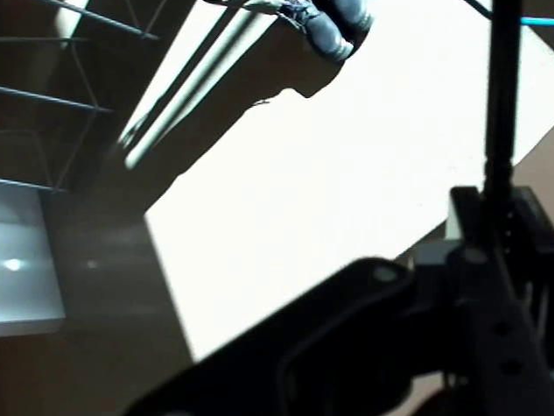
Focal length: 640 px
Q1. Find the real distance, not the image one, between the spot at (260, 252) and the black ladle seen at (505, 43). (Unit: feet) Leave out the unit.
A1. 6.3

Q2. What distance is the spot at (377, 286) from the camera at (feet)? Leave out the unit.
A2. 0.4

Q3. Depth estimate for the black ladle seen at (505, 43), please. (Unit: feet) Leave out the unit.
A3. 0.4

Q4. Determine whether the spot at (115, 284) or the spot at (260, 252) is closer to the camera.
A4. spot at (260, 252)

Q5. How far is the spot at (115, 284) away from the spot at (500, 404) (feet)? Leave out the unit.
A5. 9.4

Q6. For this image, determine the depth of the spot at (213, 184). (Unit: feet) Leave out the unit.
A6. 7.5

